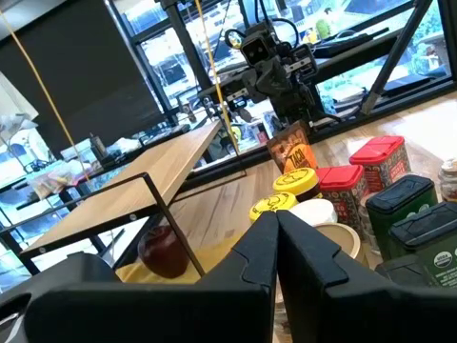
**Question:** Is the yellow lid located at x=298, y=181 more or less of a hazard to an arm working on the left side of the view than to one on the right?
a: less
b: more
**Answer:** a

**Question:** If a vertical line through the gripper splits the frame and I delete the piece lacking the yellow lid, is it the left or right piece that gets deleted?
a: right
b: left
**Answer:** b

